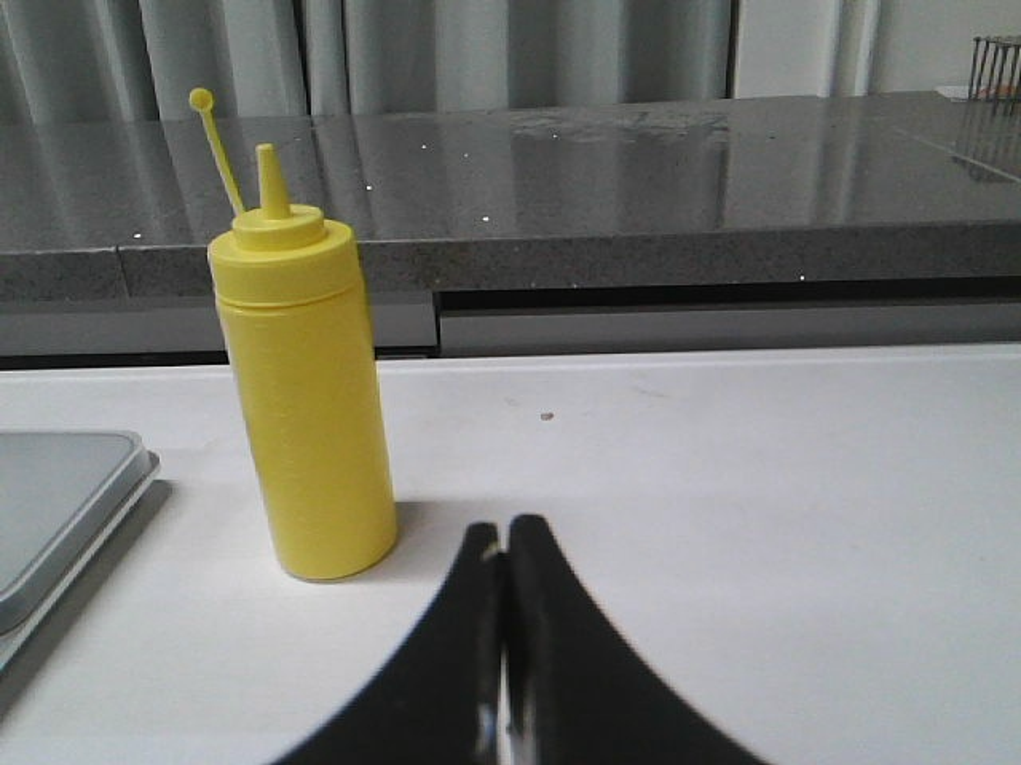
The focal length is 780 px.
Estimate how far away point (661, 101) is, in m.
1.127
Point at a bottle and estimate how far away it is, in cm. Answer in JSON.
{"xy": [292, 306], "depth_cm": 31.9}
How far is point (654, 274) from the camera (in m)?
0.558
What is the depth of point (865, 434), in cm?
47.9
